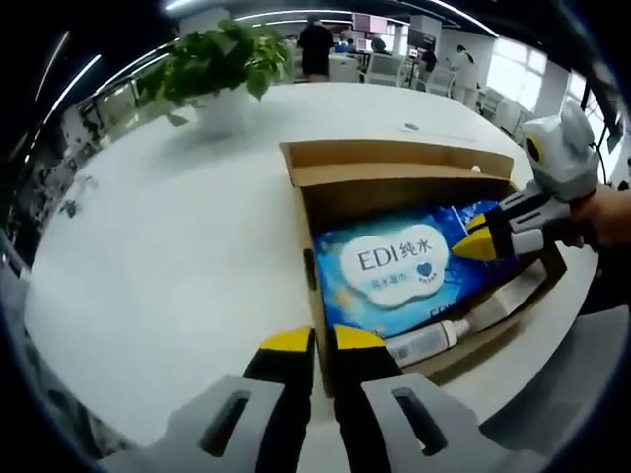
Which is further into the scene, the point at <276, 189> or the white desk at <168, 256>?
That would be the point at <276, 189>.

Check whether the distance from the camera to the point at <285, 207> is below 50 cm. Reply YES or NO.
YES

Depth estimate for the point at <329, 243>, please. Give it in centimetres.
It's about 20.1 cm away.

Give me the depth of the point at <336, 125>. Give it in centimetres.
The camera is 44.9 cm from the point at <336, 125>.

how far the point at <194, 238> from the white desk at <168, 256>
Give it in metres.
Somewhere around 0.048 m.

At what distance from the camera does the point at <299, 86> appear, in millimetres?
It's 749 mm away.

